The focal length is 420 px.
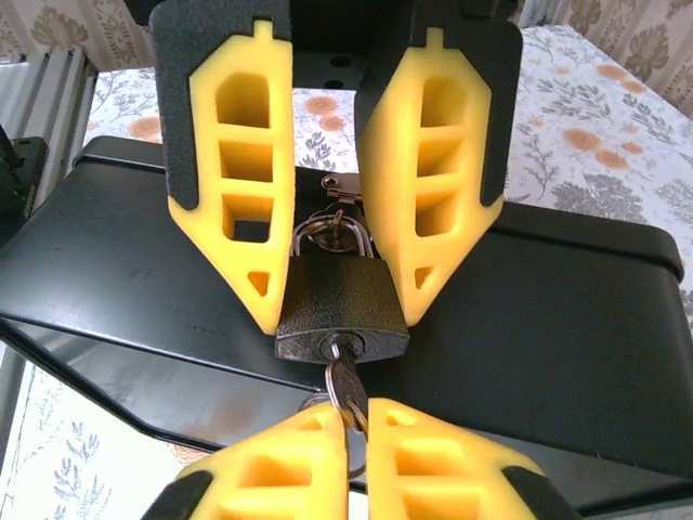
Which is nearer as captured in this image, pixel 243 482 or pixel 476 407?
pixel 243 482

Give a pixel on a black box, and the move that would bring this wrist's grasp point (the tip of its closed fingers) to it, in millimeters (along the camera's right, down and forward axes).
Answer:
(563, 325), offset (65, -15, 36)

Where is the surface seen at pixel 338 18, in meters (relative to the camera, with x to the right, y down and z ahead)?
(-0.003, -0.063, 0.109)

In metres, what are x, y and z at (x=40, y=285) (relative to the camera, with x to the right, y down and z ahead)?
(-0.097, 0.008, 0.131)

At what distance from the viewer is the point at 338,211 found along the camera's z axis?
13.2 cm

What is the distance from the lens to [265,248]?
91mm

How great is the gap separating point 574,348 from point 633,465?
0.106ft

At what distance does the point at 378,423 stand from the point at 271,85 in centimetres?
6.8

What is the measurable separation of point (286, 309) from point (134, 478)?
232 mm

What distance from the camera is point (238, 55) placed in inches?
3.15

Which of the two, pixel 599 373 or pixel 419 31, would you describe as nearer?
pixel 419 31

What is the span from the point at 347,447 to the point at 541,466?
0.083 m

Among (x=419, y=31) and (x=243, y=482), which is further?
(x=419, y=31)

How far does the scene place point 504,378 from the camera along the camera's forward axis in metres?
0.119

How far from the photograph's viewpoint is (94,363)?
0.472 ft

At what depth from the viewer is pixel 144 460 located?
0.265 m

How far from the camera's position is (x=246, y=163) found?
3.62 inches

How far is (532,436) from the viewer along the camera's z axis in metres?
0.110

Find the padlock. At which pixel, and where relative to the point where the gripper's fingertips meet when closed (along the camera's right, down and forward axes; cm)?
[341,309], offset (-0.3, -2.4, 0.6)

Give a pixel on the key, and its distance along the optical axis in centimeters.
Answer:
(347, 385), 9.1 centimeters
